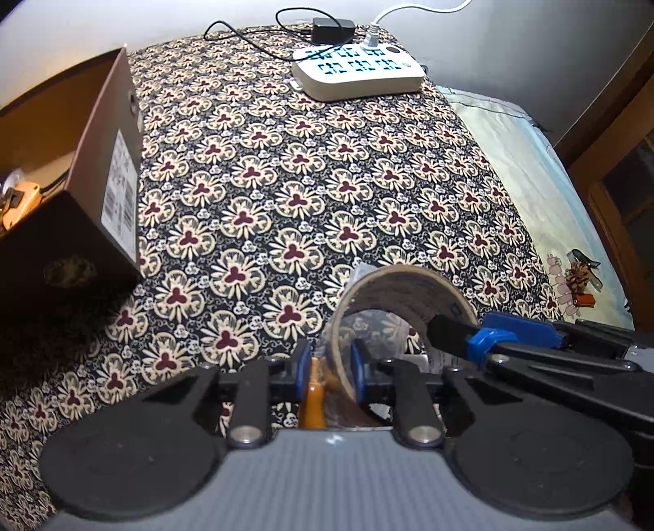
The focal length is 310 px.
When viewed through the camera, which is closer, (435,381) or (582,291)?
(435,381)

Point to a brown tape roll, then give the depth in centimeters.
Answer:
(409, 278), 15.5 centimeters

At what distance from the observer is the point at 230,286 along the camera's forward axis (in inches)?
8.59

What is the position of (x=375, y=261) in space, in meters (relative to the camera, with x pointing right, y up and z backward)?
(0.031, 0.009, -0.247)

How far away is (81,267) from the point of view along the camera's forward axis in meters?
0.153

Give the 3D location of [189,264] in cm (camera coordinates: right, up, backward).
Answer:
(-11.6, 0.6, -21.9)

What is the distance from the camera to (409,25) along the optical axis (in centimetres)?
46.1

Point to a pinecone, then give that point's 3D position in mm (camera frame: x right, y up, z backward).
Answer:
(578,276), at (427, -8, -414)

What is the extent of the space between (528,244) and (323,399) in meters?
0.281

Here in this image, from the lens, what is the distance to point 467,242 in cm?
27.1

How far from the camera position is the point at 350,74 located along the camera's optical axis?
0.300 meters

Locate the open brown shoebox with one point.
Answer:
(119,184)

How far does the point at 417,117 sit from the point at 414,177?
10.8 cm

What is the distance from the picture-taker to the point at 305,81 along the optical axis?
0.303 meters

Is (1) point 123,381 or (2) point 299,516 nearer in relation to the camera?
(2) point 299,516

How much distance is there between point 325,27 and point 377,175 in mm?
292

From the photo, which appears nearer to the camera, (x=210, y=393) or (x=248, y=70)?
(x=210, y=393)

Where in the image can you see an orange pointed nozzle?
(314, 396)

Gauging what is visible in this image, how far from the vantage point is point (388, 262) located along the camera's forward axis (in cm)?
24.8

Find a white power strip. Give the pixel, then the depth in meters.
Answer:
(360,70), 0.308 meters

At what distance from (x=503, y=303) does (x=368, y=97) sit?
287 millimetres

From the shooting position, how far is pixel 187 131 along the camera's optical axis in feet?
0.892
